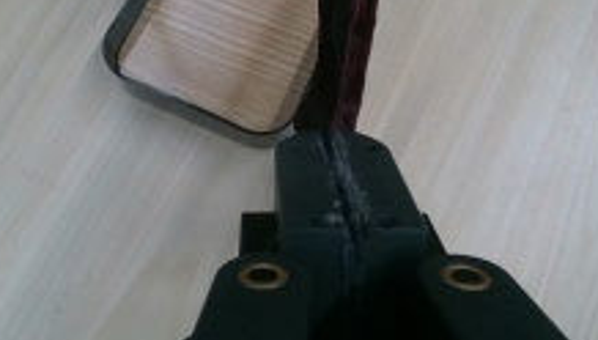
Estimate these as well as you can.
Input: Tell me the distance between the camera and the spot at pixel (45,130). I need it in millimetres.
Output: 293mm from the camera.
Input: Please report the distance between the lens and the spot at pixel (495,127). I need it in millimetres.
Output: Roughly 309mm.
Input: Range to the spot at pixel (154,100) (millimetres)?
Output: Roughly 287mm from the viewpoint.
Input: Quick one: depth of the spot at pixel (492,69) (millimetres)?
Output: 316mm.
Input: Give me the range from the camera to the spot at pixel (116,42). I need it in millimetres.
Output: 286mm, roughly.
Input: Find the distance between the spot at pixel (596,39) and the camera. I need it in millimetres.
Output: 323mm or so.
